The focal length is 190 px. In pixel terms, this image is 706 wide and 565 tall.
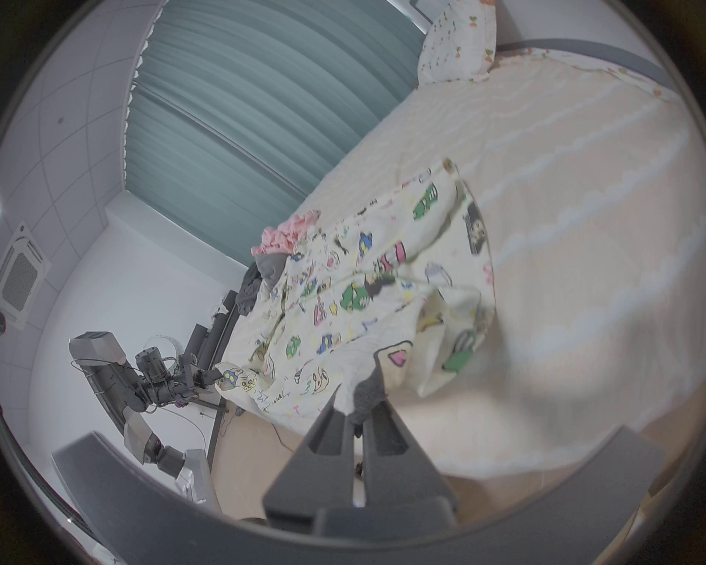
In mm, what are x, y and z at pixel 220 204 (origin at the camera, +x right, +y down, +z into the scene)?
(-1559, -916, 1864)

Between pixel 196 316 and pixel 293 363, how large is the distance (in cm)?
272.4

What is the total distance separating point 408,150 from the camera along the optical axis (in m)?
0.38

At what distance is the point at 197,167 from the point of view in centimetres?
148.0

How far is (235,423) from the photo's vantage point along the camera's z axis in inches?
59.43

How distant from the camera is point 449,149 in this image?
25.6cm

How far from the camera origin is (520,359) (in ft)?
0.30

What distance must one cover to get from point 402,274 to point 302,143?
1.72 m

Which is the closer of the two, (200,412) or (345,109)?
(345,109)

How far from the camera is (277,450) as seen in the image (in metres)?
0.86

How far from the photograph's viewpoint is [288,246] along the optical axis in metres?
0.69

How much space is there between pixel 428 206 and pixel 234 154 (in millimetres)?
2051

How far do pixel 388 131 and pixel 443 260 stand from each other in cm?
75.5

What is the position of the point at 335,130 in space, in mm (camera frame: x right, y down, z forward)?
(-136, -1211, 1268)

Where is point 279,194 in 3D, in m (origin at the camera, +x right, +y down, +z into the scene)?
(-0.743, -0.901, 1.761)

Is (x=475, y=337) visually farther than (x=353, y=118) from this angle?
No

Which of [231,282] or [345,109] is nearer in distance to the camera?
[345,109]

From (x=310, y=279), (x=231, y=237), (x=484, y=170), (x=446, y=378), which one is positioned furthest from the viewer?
(x=231, y=237)

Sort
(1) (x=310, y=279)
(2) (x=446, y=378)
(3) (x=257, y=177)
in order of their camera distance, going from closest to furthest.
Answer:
(2) (x=446, y=378), (1) (x=310, y=279), (3) (x=257, y=177)

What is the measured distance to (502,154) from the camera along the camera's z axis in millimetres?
165

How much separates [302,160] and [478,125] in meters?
1.65

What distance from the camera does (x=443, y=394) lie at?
0.12 m

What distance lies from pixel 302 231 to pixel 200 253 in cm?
254.1
